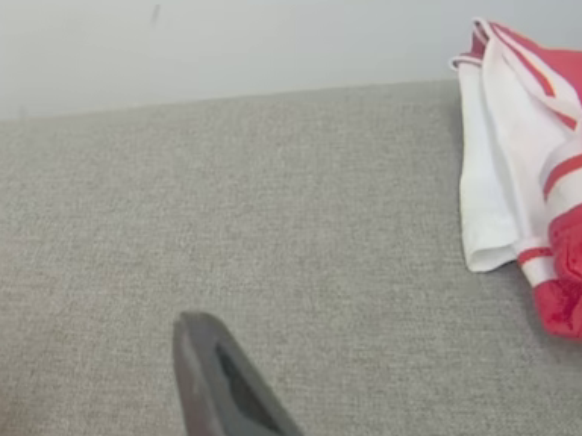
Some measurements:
Which one's further back, point <82, 40> or point <523, 283>? Answer in a sentence. Answer: Point <82, 40> is further.
More than 72 cm between the camera and point <238, 188>? Answer: No.
Could you estimate how far point <179, 143> is from the camera? Tell me briefly. Answer: Around 34.2 cm.
What's the depth of point <479, 40> in this frame? Tell me briefly. Answer: Approximately 34.2 cm.
What's the camera's distance to point <112, 205>? Tell me briefly. Answer: 29.2 cm, roughly.
What distance separates point <97, 68> from the camera? Answer in a sentence. Answer: The camera is 52.3 cm from point <97, 68>.
